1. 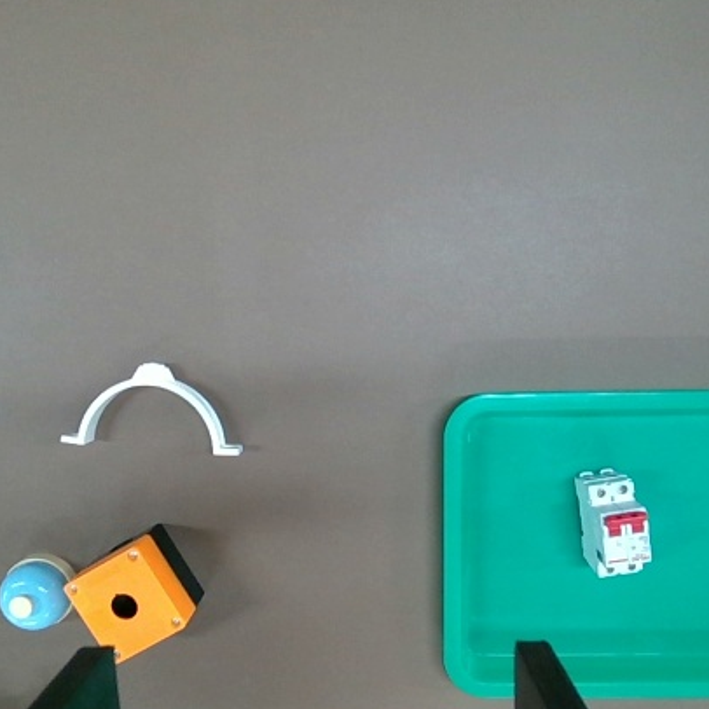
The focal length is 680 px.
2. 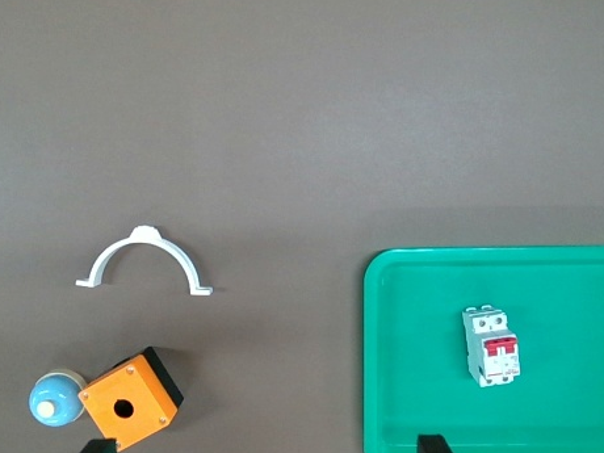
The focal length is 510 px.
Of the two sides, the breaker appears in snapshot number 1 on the right.
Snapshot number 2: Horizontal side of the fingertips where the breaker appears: right
